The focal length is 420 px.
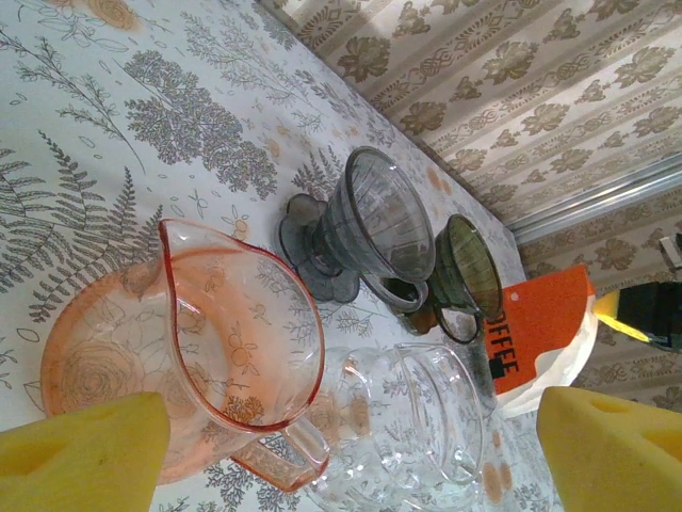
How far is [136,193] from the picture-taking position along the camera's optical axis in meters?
0.240

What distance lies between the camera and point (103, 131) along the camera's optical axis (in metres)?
0.238

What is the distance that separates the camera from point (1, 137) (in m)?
0.197

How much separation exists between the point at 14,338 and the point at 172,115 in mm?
171

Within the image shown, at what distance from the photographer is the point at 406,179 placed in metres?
0.336

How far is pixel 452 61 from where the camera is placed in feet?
1.781

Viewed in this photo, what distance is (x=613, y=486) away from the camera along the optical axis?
6.9 centimetres

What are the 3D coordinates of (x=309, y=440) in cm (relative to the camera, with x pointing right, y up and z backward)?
(-1.5, -8.0, -18.2)

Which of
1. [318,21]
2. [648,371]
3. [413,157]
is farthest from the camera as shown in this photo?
[648,371]

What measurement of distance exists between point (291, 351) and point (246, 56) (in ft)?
0.936

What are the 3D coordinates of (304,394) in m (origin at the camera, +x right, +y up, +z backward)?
(-0.017, -0.058, -0.177)

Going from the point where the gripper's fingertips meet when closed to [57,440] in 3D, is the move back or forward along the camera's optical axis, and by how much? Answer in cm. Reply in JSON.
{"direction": "back", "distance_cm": 2.3}

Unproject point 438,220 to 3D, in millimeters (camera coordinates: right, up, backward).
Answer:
(131, 51, -582)

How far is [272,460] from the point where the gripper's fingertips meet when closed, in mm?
130

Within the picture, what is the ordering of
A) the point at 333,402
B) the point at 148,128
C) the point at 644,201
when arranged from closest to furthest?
the point at 148,128 < the point at 333,402 < the point at 644,201

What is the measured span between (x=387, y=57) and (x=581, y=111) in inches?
13.13

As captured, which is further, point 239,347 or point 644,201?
point 644,201

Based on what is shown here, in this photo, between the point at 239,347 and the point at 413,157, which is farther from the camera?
the point at 413,157

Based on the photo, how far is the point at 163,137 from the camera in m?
0.270

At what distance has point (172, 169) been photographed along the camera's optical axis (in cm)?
26.6

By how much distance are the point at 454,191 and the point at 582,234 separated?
355mm

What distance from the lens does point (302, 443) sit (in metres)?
0.179

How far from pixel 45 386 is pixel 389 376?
253mm

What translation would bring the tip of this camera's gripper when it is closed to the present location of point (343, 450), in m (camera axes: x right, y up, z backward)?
(-0.002, -0.102, -0.198)

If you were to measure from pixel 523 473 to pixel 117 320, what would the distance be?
0.505 metres

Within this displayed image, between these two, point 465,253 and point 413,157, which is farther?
point 413,157

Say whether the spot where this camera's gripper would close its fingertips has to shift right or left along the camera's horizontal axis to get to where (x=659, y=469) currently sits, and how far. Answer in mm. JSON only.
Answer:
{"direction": "right", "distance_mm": 43}
